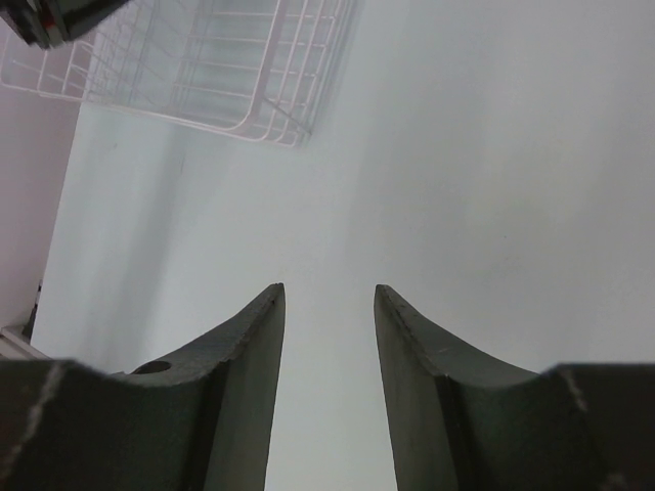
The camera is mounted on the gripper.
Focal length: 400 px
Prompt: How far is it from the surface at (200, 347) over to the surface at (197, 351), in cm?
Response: 0.3 centimetres.

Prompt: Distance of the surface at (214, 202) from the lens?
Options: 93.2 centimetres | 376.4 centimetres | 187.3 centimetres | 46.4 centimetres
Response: 46.4 centimetres

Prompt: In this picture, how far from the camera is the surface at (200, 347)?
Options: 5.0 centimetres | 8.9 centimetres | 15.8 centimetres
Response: 8.9 centimetres

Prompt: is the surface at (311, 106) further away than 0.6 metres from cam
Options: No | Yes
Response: No

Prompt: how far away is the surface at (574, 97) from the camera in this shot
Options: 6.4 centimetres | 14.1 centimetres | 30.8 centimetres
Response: 30.8 centimetres

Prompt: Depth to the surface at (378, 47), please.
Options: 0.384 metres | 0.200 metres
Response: 0.384 metres

